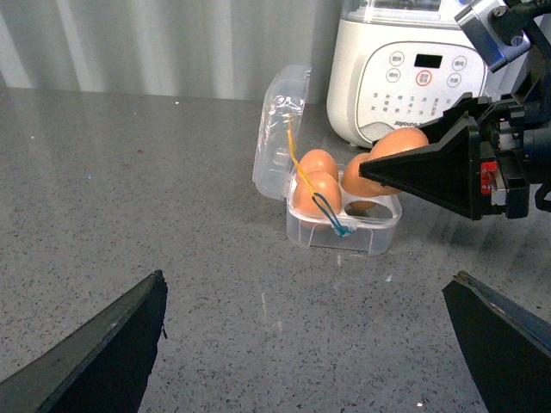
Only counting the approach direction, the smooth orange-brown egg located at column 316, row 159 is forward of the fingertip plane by 9.0 inches.
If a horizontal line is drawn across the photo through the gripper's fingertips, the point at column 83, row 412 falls below it.
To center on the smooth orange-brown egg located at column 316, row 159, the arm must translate right.
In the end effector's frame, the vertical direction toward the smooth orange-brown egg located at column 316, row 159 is down.
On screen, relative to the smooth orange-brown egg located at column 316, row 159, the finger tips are lower.
